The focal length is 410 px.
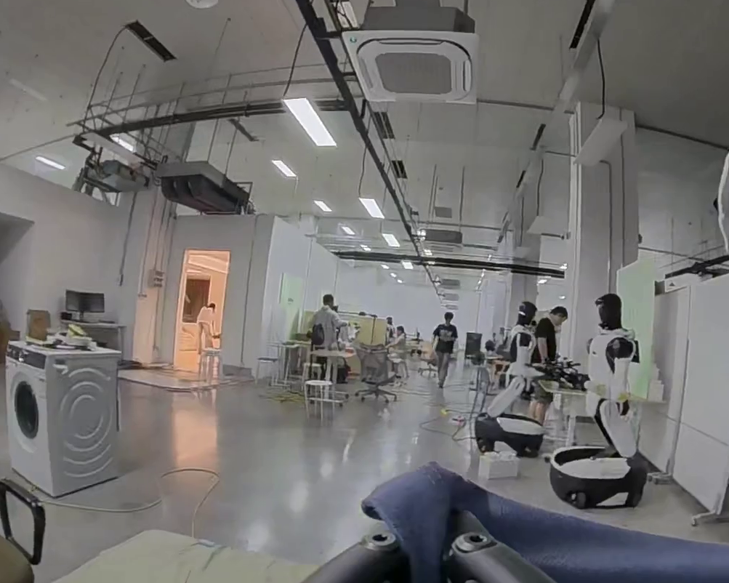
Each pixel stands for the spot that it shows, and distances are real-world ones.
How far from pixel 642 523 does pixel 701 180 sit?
259.02 inches

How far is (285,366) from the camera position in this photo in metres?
6.89

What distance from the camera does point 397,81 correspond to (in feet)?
10.83

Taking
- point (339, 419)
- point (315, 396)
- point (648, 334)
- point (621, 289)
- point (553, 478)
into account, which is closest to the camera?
point (553, 478)

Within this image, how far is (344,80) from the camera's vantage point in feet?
13.12

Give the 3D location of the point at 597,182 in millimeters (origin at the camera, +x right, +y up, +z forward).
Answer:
(3550, 1803, 5650)

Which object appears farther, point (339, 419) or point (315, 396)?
point (315, 396)

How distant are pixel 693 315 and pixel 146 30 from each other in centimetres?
790.2

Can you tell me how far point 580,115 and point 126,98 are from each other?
26.257 ft

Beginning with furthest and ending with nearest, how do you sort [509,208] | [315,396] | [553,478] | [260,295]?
[509,208], [260,295], [315,396], [553,478]

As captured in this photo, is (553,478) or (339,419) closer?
(553,478)

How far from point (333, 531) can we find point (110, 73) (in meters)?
7.89

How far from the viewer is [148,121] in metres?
5.17

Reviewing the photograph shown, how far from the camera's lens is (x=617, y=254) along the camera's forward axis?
541.4 cm

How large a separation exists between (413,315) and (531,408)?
147.95 inches

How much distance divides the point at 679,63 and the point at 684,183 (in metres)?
2.52

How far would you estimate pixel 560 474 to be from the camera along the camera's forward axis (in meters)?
2.52

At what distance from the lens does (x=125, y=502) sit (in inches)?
81.74

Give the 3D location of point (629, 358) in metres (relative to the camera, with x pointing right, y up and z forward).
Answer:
(1.804, -0.431, 2.416)

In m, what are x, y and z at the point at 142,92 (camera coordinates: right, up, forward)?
(-4.283, 3.794, 6.710)

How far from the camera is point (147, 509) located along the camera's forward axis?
2.06 meters

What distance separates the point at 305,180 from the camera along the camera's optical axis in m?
8.02

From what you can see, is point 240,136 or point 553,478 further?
point 240,136
